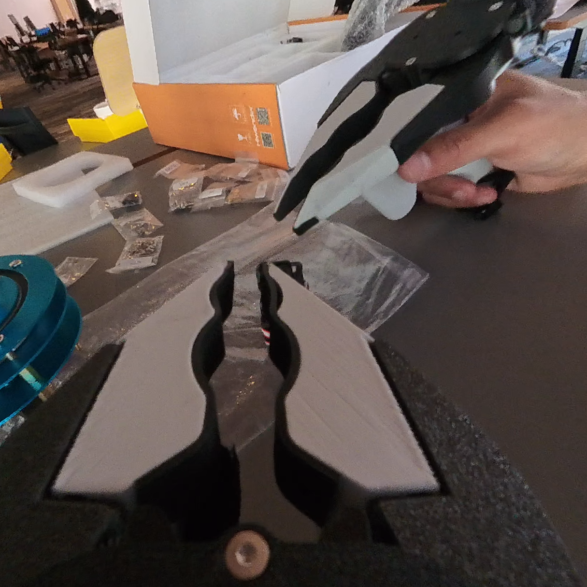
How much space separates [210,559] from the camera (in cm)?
4.9

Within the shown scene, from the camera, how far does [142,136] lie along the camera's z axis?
0.628m

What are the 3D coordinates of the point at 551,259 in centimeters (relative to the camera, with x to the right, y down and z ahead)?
(16.2, -2.1, 26.8)

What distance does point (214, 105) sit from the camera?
445mm

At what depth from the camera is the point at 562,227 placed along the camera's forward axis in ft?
0.955

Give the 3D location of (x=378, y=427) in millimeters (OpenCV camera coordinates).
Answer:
(15, 26, 75)

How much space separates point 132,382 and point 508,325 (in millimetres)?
215

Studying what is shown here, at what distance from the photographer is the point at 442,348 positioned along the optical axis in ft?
0.737

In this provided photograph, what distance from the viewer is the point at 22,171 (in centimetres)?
145.9

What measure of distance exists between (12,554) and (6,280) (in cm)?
20.0

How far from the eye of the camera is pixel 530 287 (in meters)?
0.252

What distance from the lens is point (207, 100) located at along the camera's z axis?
448mm

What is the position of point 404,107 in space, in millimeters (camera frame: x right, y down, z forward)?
(57, -98, 216)

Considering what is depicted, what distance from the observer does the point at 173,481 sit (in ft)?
0.209
